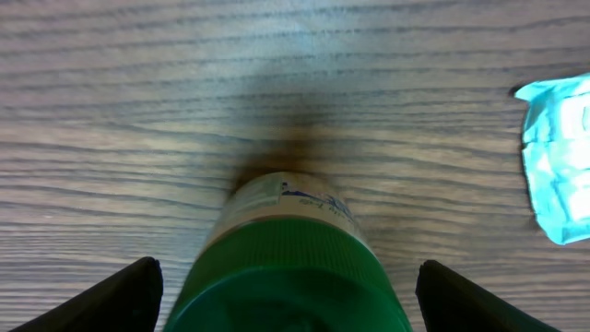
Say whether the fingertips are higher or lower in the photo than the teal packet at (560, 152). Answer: Lower
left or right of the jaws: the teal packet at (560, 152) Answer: Right
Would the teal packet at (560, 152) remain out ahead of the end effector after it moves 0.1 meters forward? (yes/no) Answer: No
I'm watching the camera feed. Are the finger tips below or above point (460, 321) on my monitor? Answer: Above
